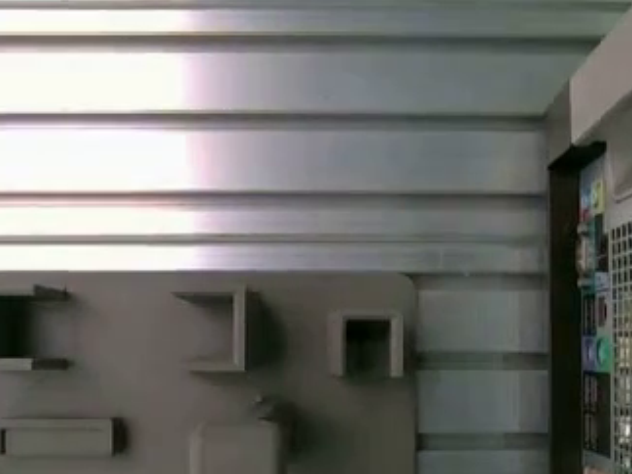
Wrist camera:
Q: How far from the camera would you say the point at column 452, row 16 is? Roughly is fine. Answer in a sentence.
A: I'd say 404 millimeters.
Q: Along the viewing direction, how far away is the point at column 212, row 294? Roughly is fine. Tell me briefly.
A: Estimated at 346 millimeters.
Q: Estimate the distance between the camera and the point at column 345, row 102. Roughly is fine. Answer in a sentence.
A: The depth is 399 millimeters.
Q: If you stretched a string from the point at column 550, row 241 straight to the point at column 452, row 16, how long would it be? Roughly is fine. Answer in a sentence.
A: They're about 126 millimeters apart.
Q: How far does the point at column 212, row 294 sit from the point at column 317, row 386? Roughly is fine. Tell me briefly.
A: 72 millimeters or so.
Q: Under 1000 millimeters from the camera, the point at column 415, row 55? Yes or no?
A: Yes
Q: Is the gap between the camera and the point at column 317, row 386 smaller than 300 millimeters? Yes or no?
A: No
